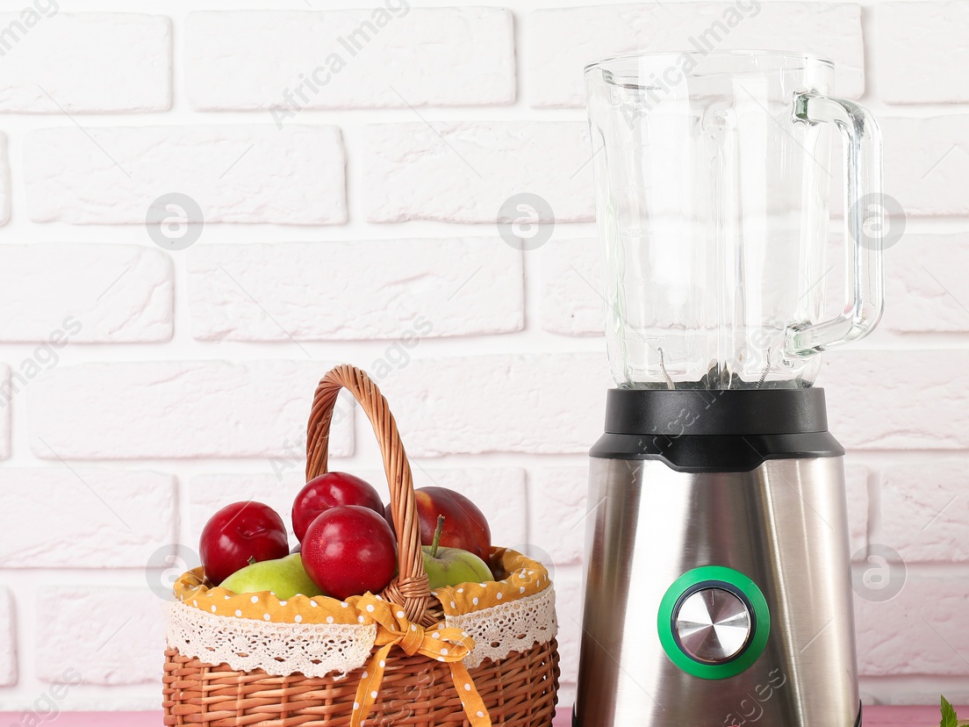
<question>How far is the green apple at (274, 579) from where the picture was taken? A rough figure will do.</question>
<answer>39 inches.</answer>
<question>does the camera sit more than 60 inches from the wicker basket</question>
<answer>No.</answer>
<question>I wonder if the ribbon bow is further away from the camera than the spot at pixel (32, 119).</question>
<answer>No.</answer>
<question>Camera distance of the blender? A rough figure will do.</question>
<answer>39 inches.</answer>
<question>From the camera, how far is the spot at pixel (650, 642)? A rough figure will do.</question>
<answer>39 inches.</answer>
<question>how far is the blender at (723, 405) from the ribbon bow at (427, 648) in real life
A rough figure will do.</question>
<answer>8 inches.</answer>
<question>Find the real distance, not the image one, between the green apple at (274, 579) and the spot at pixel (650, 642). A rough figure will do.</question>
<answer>8 inches.</answer>
